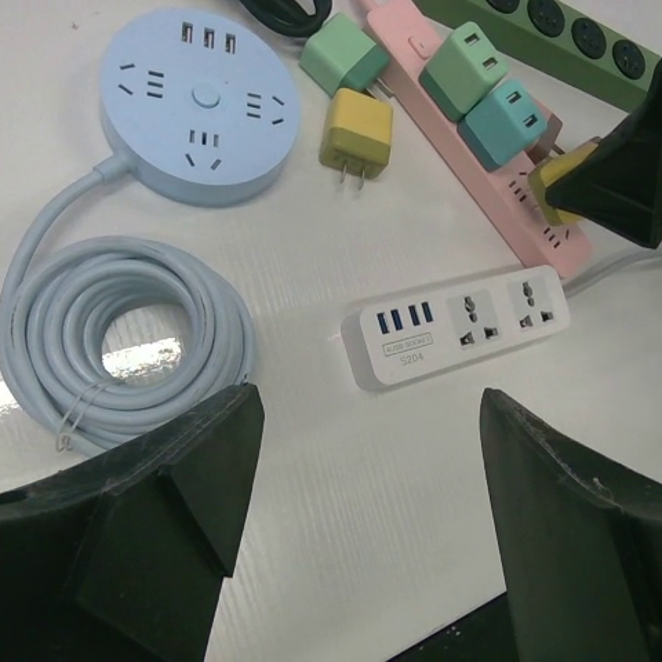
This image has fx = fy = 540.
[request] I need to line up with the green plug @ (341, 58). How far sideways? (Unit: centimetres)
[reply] left by 2.7 centimetres
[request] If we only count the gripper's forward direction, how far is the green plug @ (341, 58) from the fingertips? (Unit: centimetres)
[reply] 27.2 centimetres
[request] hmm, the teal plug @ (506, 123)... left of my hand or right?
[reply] right
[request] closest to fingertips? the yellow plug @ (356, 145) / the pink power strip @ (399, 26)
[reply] the yellow plug
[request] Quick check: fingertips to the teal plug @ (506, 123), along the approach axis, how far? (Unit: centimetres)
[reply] 23.4 centimetres
